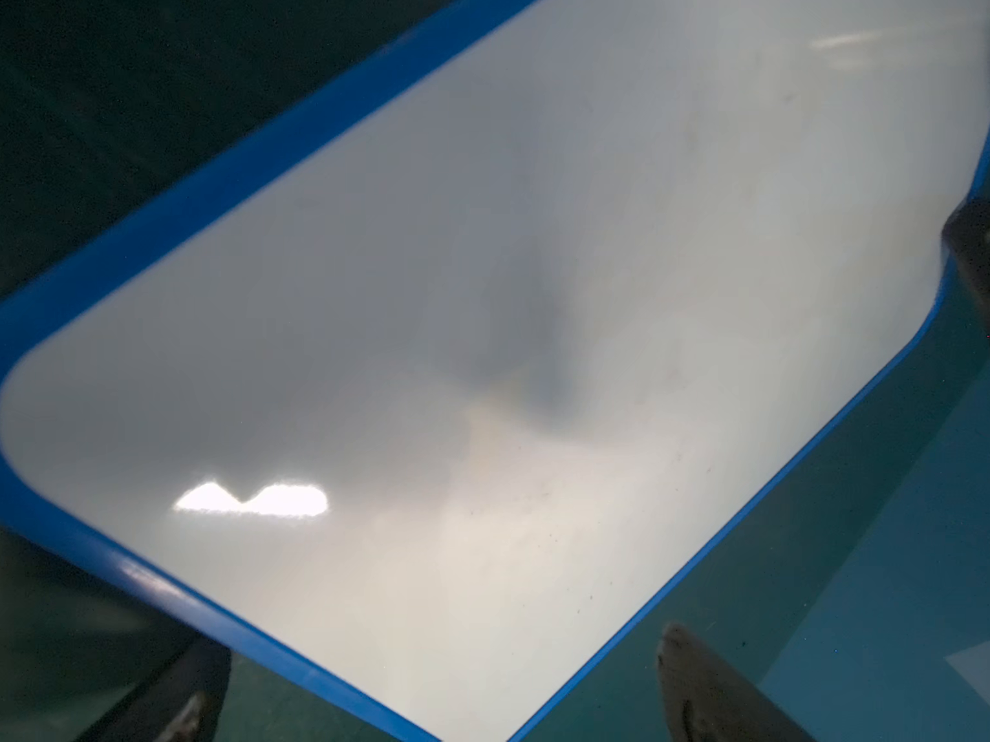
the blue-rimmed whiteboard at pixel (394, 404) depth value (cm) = 9
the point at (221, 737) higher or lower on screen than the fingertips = lower
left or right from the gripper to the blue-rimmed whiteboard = left
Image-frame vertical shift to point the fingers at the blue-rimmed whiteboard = up
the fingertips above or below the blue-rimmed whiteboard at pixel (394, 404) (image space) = below
